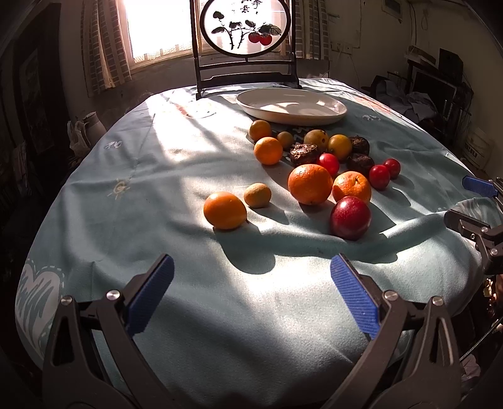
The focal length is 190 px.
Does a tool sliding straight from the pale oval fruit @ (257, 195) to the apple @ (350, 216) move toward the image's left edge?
no

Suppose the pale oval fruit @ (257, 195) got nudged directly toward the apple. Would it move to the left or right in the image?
right

